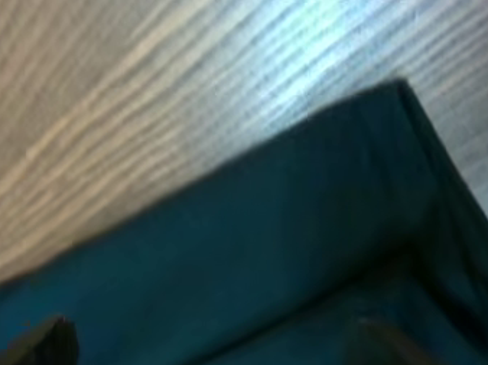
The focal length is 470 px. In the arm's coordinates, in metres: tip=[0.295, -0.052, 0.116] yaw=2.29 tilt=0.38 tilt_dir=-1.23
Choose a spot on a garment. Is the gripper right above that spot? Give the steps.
Garment: at (328, 234)
Spot straight below the gripper: (310, 170)
Gap right in the picture ≈ 0.010 m
Gap up in the picture ≈ -0.029 m
Picture right, in the arm's axes = (cos(yaw), sin(yaw)) = (cos(2.29), sin(2.29)) = (-0.659, 0.752)
Picture up, in the arm's axes = (-sin(yaw), cos(yaw)) = (-0.752, -0.659)
Move = gap right × picture right + gap up × picture up = 0.010 × (-0.659, 0.752) + (-0.029) × (-0.752, -0.659) = (0.015, 0.027) m
Target = tip + move = (0.295, -0.052) + (0.015, 0.027) = (0.310, -0.025) m
Length of the move = √(0.015² + 0.027²) = 0.031 m
Lined up (within 0.02 m)? 0.031 ≥ 0.02, so no
